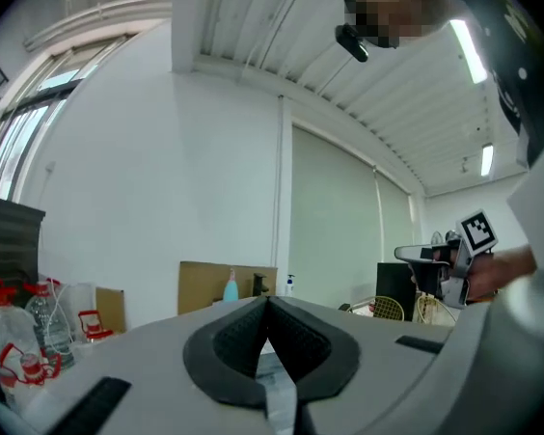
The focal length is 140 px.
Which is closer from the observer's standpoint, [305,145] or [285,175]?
[285,175]

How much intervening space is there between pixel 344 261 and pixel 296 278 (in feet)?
2.153

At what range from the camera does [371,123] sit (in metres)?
1.685

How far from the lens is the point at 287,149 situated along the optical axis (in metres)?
1.188

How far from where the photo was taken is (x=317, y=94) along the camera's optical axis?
1.428 metres

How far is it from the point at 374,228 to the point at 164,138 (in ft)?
8.352

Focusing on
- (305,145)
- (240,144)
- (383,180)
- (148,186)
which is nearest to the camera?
(148,186)

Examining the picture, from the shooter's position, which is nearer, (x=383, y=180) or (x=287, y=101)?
(x=287, y=101)

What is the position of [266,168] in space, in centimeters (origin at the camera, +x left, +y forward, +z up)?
(3.9, 109.6, 38.2)

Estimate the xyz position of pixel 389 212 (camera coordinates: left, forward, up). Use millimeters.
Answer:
(-2016, 2140, 102)

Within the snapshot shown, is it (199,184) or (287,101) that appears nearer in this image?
(199,184)

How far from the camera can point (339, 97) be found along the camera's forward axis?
142.2 cm

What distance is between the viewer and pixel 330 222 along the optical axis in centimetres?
147.5

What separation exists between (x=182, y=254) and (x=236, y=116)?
1145 mm

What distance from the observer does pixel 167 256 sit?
2.356 feet

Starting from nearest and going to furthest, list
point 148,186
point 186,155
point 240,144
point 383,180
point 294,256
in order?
point 148,186 < point 186,155 < point 240,144 < point 294,256 < point 383,180

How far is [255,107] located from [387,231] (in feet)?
8.201

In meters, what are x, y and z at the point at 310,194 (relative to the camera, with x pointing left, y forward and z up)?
(-0.380, 1.427, 0.233)

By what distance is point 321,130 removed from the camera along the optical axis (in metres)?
1.642

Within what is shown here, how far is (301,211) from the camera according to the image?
1339 mm

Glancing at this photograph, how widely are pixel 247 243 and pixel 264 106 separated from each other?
128.6 cm

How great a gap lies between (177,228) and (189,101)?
1.044 m

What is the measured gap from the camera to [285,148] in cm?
118.0
